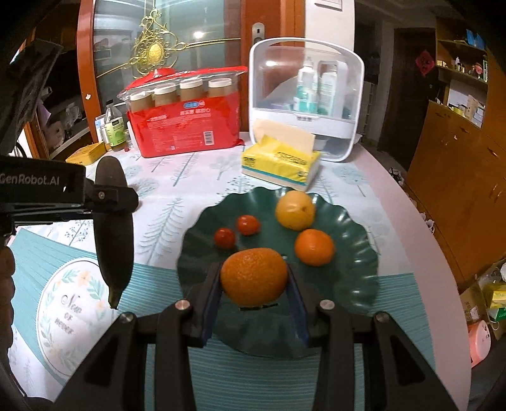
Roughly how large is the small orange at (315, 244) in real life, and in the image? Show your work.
Physical span ≈ 4.2 cm
Edges: (306, 264), (322, 231)
Span in the image = √((322 - 306)² + (264 - 231)²) = 37 px
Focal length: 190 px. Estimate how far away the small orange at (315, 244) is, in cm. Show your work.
Depth = focal length · physical span / span in the image = 190 · 4.2 / 37 = 21.6 cm
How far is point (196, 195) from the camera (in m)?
0.34
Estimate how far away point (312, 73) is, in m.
0.32
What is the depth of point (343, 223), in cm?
25.8
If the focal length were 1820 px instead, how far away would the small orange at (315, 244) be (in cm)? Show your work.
Depth = focal length · physical span / span in the image = 1820 · 4.2 / 37 = 206.6 cm
